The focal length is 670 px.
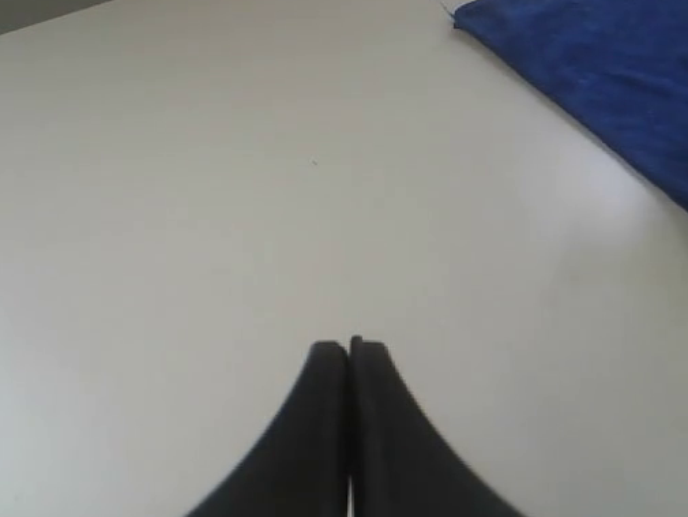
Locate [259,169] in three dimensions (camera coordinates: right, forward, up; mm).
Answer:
(-64, 502, 67)

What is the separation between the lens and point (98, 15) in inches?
27.38

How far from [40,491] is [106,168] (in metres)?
0.257

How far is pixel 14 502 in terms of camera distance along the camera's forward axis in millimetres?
355

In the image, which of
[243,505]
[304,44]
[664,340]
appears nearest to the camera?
[243,505]

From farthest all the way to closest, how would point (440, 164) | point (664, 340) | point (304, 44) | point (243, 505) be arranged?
point (304, 44)
point (440, 164)
point (664, 340)
point (243, 505)

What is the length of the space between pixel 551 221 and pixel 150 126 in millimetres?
331

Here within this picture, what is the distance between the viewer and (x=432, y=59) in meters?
0.562

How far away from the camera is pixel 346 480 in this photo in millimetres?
96

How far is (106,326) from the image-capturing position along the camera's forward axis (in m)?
0.423

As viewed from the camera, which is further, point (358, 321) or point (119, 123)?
point (119, 123)

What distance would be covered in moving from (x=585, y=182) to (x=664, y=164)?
1.97 inches

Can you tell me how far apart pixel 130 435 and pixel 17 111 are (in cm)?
36.5

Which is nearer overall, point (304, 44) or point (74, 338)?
point (74, 338)

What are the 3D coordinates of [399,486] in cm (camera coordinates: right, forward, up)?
(0.6, 7.5, -2.5)

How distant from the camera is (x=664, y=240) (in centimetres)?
41.0

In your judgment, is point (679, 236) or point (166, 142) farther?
point (166, 142)

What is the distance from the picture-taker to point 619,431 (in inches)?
13.33

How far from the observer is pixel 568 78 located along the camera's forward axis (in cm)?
50.2

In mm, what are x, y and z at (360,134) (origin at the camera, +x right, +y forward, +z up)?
(13, 512, 96)

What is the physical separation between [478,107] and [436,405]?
25.5cm

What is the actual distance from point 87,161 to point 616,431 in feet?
1.389

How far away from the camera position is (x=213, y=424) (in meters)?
0.369
